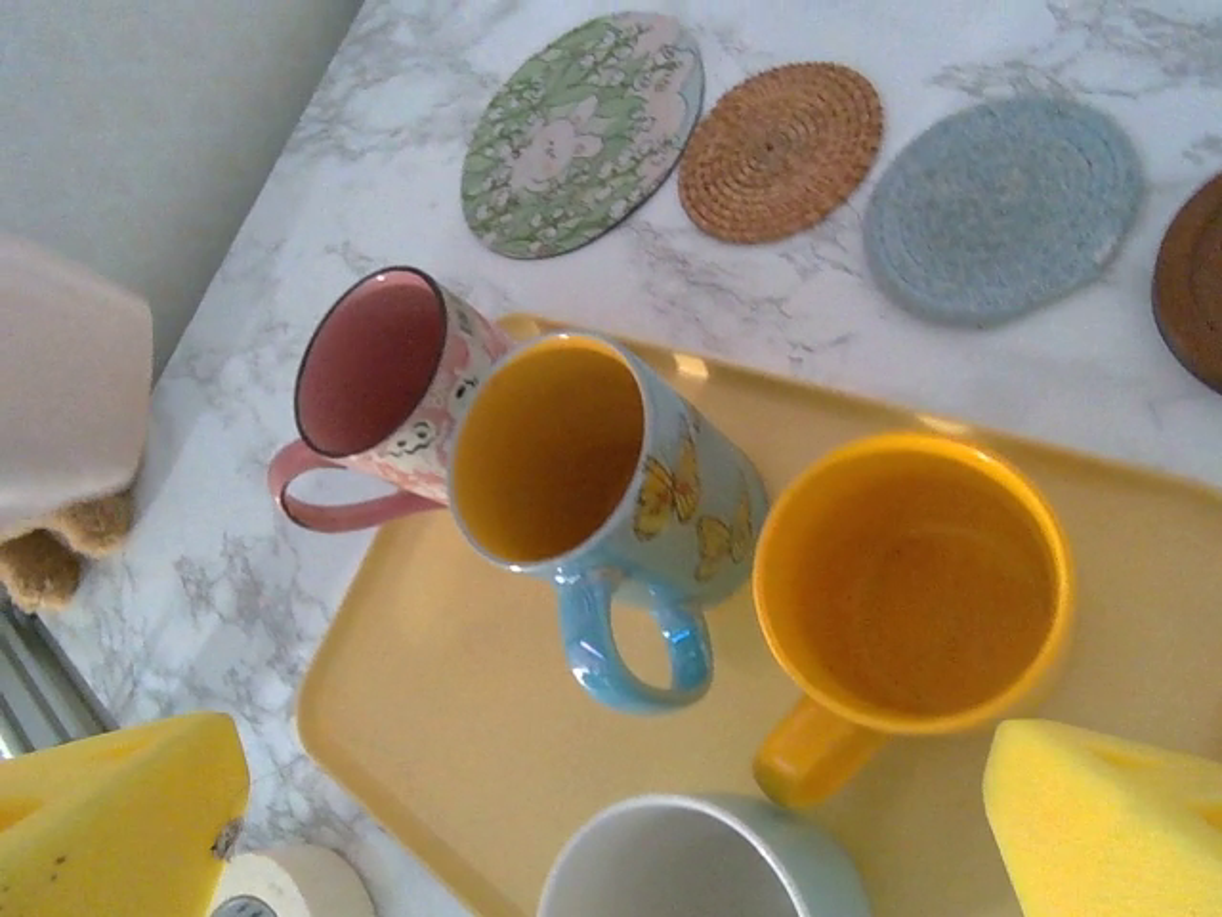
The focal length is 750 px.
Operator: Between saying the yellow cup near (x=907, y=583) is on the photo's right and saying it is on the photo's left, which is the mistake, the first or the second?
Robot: the second
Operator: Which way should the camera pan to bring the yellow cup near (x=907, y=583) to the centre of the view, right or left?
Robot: right
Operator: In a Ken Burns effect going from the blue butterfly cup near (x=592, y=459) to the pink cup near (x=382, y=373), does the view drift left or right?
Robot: left
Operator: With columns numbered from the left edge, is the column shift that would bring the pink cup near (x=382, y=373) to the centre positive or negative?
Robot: positive
